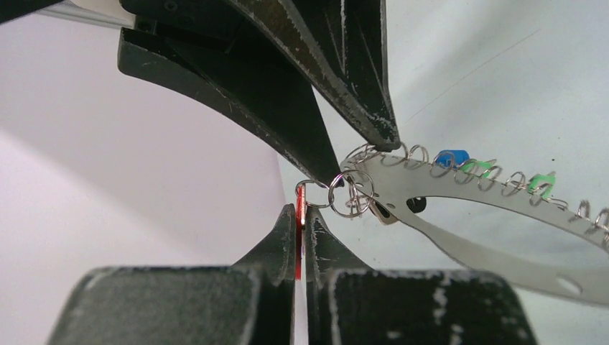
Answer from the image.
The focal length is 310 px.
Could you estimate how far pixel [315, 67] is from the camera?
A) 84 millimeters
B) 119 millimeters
B)
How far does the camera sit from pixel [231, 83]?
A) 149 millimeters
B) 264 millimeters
A)
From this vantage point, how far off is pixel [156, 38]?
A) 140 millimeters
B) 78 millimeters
A)
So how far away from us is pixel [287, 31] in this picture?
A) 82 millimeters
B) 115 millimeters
B)
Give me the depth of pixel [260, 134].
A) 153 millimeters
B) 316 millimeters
A)
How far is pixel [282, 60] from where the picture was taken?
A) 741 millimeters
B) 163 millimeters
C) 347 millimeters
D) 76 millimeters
B)
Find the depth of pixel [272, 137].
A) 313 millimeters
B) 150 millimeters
B)
